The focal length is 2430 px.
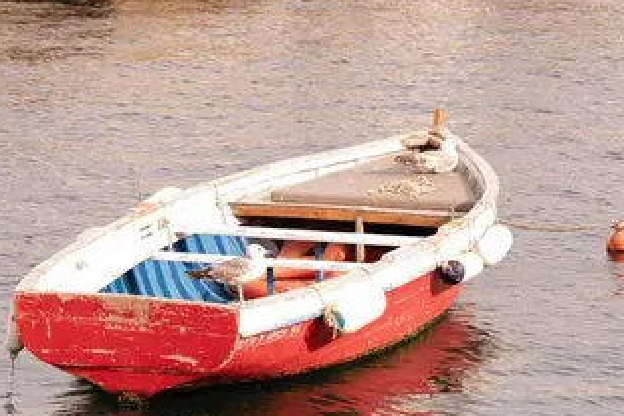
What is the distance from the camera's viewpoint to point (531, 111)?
3702cm

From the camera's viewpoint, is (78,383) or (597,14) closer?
(78,383)

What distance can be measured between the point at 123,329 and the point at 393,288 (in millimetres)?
3393

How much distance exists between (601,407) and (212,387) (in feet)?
13.1

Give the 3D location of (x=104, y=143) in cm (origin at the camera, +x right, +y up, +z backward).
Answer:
(-300, 93, -3513)

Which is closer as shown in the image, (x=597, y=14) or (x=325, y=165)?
(x=325, y=165)

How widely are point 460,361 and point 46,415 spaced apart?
4.75 m

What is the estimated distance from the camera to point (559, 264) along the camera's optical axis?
98.4 ft

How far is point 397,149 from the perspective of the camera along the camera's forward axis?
30.6 m

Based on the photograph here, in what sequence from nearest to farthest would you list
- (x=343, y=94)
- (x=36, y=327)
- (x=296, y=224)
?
(x=36, y=327) → (x=296, y=224) → (x=343, y=94)

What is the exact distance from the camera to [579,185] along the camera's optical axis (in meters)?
33.2

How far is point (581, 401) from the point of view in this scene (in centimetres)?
2523

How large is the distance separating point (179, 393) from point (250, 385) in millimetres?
741

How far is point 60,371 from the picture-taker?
2552 centimetres

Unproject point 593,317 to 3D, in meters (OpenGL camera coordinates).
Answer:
(3.23, -1.26, -27.95)

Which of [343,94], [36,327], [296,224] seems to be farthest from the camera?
[343,94]

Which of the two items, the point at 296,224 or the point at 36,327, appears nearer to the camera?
the point at 36,327

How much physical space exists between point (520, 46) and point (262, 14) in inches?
193

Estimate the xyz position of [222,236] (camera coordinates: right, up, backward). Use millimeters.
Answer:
(-1030, -332, -28142)

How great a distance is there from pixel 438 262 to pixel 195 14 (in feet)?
57.2

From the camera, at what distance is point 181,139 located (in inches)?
1389

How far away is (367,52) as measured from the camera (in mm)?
40526

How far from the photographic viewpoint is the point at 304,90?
3822cm
